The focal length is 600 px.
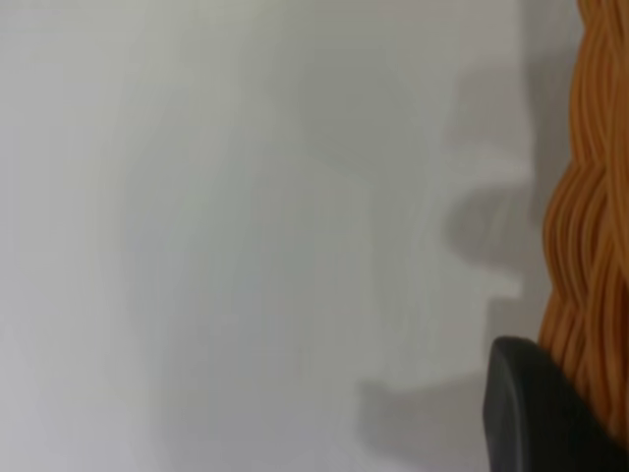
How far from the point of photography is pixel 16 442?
0.279 m

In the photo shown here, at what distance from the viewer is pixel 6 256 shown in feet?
0.901

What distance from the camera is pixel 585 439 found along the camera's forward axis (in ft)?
0.297

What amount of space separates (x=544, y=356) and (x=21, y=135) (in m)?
0.243

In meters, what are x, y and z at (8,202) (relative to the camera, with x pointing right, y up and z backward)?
(-0.140, 0.019, -0.273)

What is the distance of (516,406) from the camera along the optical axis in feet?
0.336

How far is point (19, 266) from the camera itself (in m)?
0.272

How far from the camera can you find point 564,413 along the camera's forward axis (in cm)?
9.7

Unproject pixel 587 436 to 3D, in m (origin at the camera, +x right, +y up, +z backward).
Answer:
(0.040, -0.029, -0.092)

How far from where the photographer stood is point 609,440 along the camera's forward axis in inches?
3.67

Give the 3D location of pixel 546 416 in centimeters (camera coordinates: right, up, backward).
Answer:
(3.6, -2.7, -9.6)

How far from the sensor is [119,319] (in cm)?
25.4

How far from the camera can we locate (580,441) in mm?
90
